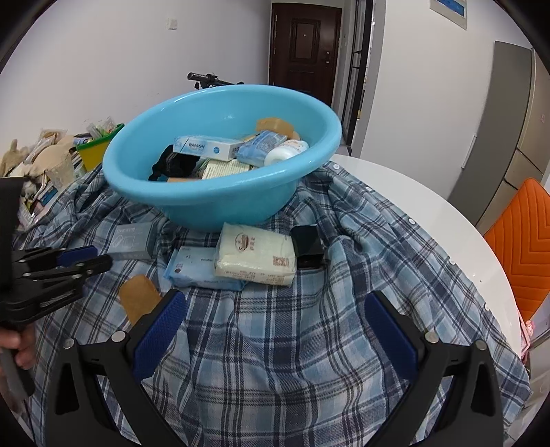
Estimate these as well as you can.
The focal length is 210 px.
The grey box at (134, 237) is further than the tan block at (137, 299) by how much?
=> ~5.4 cm.
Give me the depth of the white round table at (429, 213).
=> ~32.1 cm.
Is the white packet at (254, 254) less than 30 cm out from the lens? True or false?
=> True.
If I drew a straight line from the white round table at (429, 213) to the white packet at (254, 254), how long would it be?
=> ~34.3 cm.
